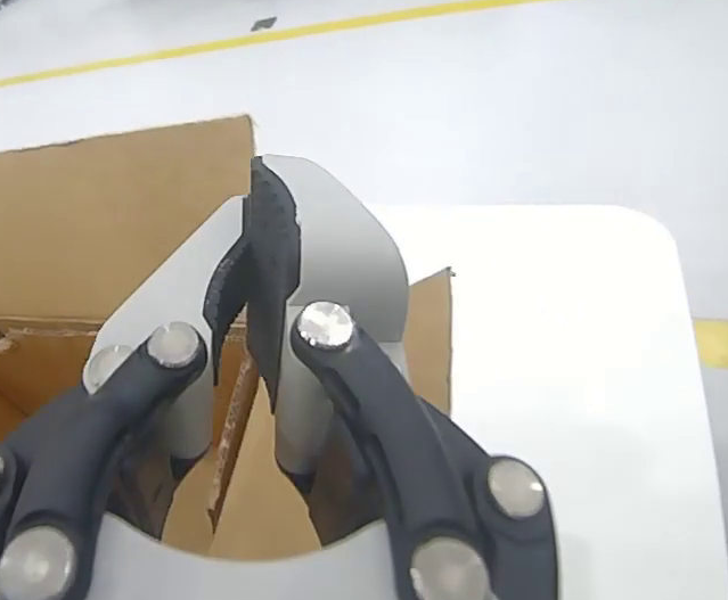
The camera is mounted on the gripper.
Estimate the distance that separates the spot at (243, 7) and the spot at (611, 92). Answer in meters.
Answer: around 1.836 meters
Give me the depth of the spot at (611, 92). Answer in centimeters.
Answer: around 155.8 centimeters
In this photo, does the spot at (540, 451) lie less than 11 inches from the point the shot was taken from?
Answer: no
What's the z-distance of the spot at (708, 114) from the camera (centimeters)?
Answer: around 143.4 centimeters
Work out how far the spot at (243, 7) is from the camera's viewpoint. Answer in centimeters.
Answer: around 251.4 centimeters
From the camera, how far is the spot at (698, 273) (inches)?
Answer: around 46.3 inches
